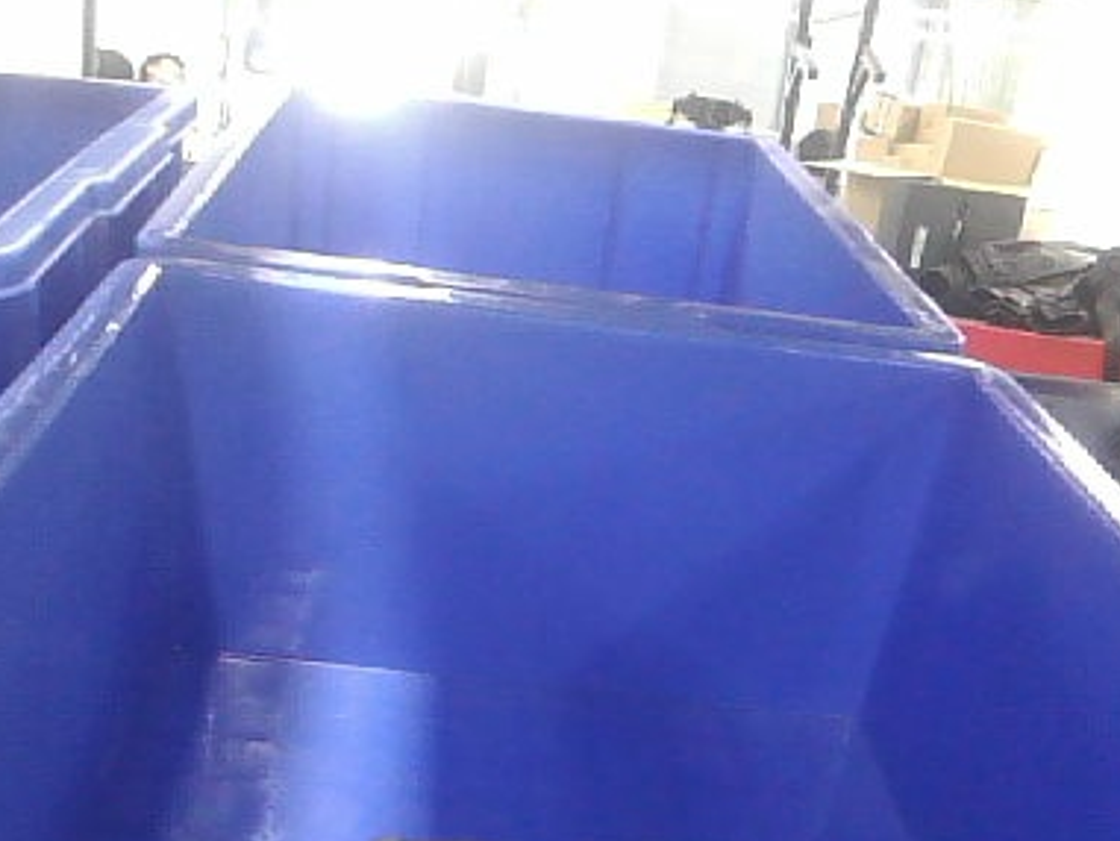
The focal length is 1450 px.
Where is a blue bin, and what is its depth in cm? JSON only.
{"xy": [460, 195], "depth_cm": 93.4}
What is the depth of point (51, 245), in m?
0.486
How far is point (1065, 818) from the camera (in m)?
0.444
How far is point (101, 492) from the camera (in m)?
0.457
